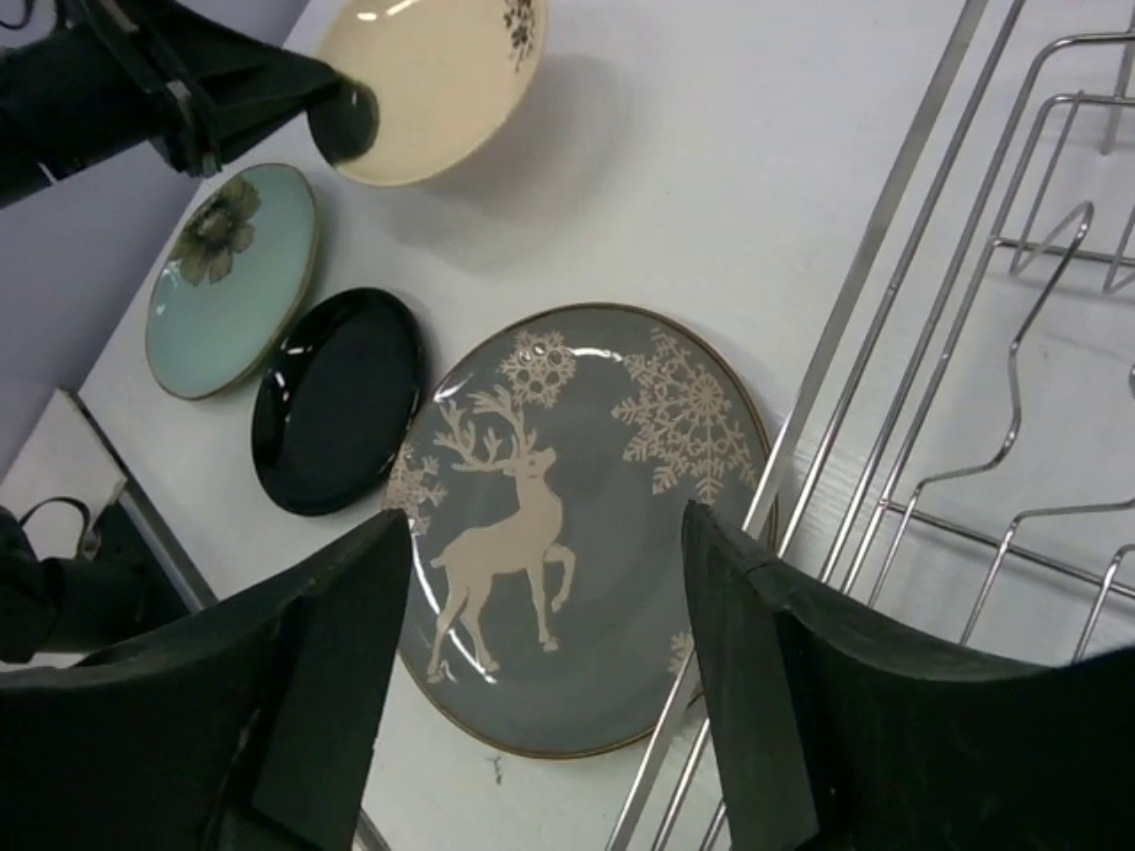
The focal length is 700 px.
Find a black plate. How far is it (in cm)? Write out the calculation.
Position in the image: (344, 380)
Edges: (288, 509), (384, 293)
Span in the image = √((384 − 288)² + (509 − 293)²) = 236 px
True span ≈ 14.6 cm
Distance from the camera = focal length × true span / span in the image = 700 × 14.6 / 236 = 43.3 cm
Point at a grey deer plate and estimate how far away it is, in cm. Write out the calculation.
Position in the image: (550, 468)
Edges: (470, 730), (644, 313)
Span in the image = √((644 − 470)² + (730 − 313)²) = 452 px
True span ≈ 20.8 cm
Distance from the camera = focal length × true span / span in the image = 700 × 20.8 / 452 = 32.2 cm
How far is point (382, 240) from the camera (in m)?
0.480
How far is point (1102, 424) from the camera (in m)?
0.246
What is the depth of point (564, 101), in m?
0.428
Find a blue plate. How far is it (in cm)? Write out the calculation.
Position in the image: (231, 288)
Edges: (176, 394), (290, 167)
Span in the image = √((290 − 176)² + (394 − 167)²) = 254 px
True span ≈ 19.6 cm
Distance from the camera = focal length × true span / span in the image = 700 × 19.6 / 254 = 54.0 cm
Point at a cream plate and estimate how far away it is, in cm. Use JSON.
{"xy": [447, 66], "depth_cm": 36.1}
